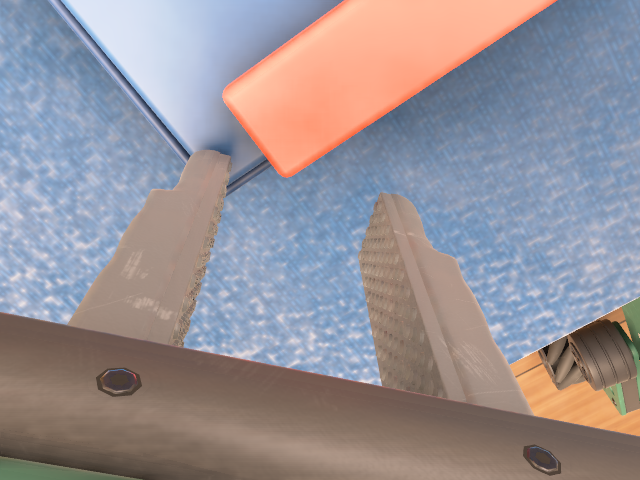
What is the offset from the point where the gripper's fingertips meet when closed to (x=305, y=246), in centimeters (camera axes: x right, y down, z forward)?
(0.1, 1.2, 6.6)

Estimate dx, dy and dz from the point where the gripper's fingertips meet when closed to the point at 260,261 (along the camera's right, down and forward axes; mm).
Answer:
(-18, 18, 69)

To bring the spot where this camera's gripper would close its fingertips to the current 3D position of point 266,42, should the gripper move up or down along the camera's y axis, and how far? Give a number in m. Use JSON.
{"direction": "up", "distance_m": 0.044}

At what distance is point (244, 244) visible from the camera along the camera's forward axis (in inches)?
9.87

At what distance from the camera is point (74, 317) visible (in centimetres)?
9.2

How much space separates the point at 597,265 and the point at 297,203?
0.430ft

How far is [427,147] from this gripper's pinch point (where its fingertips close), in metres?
0.074

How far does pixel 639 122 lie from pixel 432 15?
0.125m

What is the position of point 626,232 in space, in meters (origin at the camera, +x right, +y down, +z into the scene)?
(0.128, -0.003, 0.253)

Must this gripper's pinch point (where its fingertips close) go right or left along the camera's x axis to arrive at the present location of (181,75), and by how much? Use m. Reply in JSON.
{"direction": "left", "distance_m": 0.031}

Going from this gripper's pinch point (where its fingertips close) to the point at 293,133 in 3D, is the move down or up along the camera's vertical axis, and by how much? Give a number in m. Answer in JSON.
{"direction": "up", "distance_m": 0.019}

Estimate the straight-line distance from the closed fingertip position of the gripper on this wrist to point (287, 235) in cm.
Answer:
6.5

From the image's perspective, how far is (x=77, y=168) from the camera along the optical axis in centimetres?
23.4

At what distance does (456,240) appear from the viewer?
252 millimetres

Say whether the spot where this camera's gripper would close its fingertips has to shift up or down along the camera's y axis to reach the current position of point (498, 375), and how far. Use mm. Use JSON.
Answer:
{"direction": "down", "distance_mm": 33}

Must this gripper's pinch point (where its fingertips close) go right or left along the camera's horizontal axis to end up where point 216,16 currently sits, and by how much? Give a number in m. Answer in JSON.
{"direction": "left", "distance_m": 0.020}

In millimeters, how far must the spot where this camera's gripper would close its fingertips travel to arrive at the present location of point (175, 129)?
43

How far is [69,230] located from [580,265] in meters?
0.213

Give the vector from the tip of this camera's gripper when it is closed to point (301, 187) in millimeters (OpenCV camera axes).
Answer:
(0, -11, 55)

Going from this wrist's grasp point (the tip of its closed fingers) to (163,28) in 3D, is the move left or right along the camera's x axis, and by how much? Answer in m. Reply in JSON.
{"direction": "left", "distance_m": 0.035}
